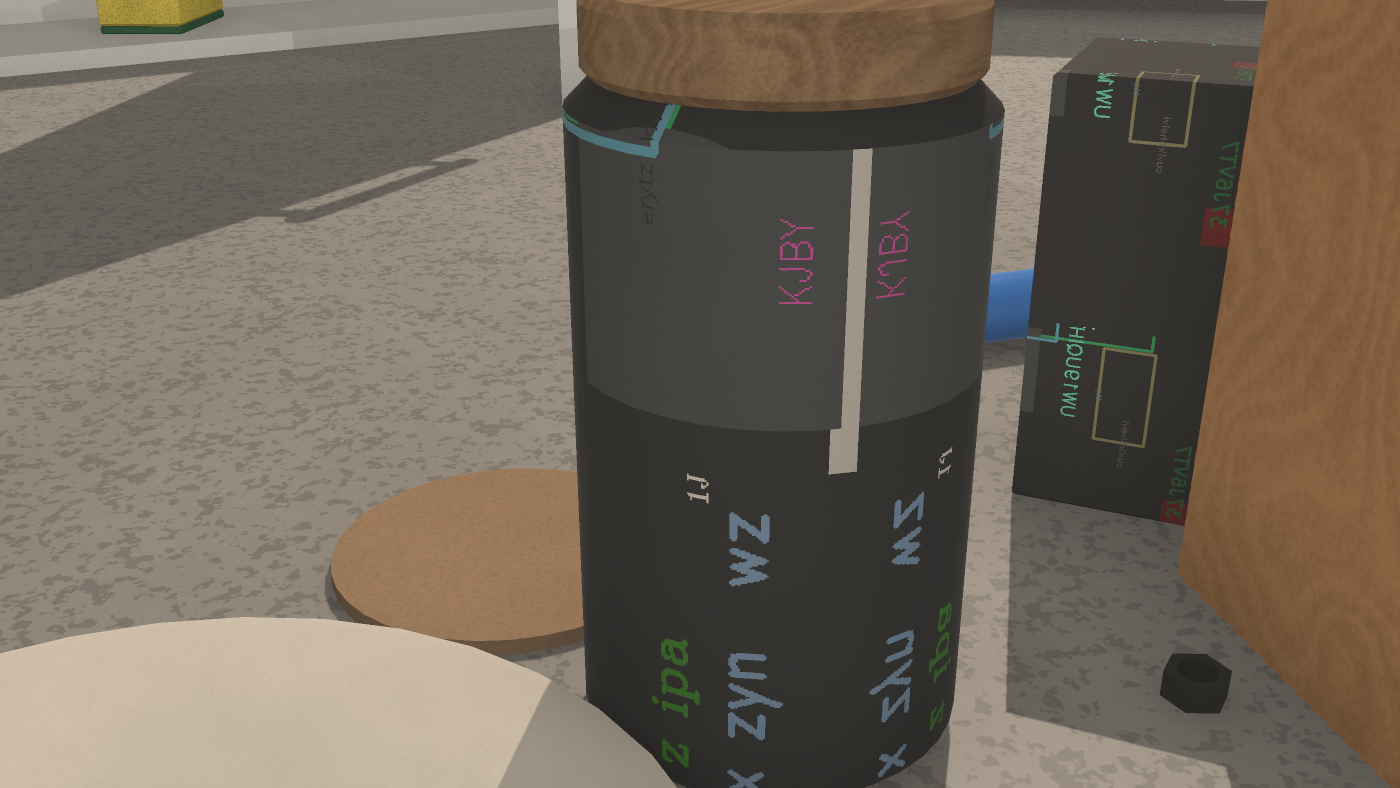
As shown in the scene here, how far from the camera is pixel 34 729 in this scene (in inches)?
10.74

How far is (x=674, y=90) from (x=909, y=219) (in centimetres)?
4.3

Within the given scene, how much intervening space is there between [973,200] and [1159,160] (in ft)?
0.430

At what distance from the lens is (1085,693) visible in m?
0.302

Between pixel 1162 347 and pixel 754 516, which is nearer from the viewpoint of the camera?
pixel 754 516

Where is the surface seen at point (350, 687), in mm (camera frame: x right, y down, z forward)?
(-72, 61, 283)

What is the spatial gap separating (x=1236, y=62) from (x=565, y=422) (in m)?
0.220

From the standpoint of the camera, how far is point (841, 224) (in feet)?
0.711

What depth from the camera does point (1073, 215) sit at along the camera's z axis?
353mm

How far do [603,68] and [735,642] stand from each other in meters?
0.103

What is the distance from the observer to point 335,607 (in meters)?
0.335

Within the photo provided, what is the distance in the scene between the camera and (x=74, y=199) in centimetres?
68.3

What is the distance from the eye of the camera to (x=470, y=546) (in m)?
0.354

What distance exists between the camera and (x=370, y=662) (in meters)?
0.288

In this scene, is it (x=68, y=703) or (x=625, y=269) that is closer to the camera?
(x=625, y=269)

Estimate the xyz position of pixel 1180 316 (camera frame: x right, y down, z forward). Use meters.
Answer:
(0.123, -0.020, 0.351)

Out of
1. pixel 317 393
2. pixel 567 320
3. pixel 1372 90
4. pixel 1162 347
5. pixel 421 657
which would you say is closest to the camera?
pixel 1372 90
